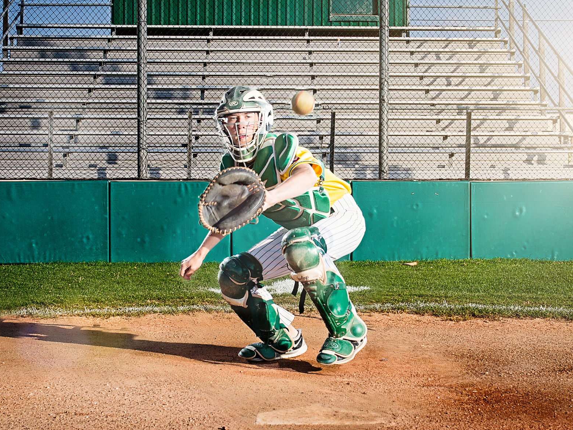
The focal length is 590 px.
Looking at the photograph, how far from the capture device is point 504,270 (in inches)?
292

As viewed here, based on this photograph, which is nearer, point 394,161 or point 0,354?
point 0,354

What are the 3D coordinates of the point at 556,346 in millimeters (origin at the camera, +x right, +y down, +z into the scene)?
(1829, 889, 4055)

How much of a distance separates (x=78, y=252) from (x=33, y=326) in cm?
343

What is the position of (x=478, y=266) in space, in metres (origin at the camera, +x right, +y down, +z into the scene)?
(2.49, 0.66, 7.72)

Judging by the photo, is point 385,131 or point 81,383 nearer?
point 81,383

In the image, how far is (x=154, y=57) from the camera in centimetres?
1389

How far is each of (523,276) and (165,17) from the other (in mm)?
11408

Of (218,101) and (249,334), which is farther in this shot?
(218,101)

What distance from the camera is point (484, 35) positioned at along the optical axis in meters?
16.2

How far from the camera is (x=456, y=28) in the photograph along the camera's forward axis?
14.5 meters

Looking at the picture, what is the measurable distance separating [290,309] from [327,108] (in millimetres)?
8282

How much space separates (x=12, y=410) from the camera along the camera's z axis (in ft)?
8.95

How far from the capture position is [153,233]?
7937 millimetres

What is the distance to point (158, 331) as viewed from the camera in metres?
4.51

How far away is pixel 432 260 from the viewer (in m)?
8.13

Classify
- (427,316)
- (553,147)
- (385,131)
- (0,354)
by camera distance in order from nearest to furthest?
(0,354)
(427,316)
(385,131)
(553,147)

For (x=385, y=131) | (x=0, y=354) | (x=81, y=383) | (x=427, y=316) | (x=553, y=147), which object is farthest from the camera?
(x=553, y=147)

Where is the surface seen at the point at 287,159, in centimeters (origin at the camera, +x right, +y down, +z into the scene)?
(0, -32, 338)

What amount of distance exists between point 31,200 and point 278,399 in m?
6.16

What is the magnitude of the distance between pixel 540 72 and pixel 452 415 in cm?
1212

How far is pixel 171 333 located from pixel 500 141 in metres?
10.8

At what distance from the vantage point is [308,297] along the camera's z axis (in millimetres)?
6245
